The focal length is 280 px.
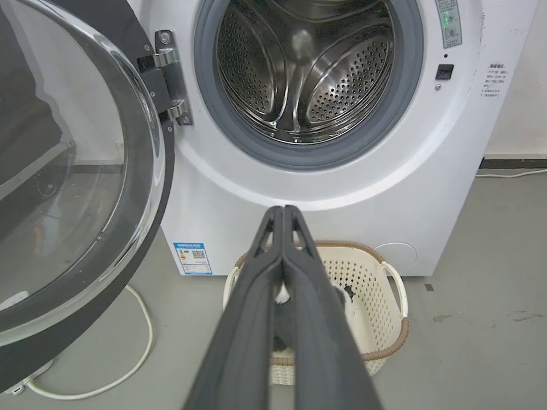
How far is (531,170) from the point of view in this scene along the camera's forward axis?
981 millimetres

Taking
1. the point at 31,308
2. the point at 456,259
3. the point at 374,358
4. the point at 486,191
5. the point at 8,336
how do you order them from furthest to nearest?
the point at 486,191, the point at 456,259, the point at 374,358, the point at 31,308, the point at 8,336

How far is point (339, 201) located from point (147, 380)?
1.643 feet

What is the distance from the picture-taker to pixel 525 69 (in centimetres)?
80.5

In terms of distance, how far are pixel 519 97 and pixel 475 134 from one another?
722 mm

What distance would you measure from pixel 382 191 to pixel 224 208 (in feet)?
0.990

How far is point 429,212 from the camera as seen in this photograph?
20.41 inches

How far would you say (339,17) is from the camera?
62.3 centimetres

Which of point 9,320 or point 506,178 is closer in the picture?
point 9,320

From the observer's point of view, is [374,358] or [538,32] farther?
[538,32]

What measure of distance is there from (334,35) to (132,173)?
0.587 metres

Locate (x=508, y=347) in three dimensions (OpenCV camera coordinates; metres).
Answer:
(0.473, 0.289, 0.520)

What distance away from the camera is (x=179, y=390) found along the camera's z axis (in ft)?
1.710

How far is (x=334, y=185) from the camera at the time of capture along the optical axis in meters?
0.520

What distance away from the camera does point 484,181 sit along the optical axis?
0.965 meters

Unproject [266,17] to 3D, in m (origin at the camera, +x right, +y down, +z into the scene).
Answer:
(-0.018, -0.445, 0.644)

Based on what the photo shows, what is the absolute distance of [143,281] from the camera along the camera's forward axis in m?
0.734

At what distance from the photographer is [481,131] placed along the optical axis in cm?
41.2

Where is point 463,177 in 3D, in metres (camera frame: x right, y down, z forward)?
(0.335, -0.048, 0.464)

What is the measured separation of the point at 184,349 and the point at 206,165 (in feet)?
1.241

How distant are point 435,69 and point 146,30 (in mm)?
423

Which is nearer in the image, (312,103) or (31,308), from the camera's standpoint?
(31,308)

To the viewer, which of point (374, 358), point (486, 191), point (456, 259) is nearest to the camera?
point (374, 358)
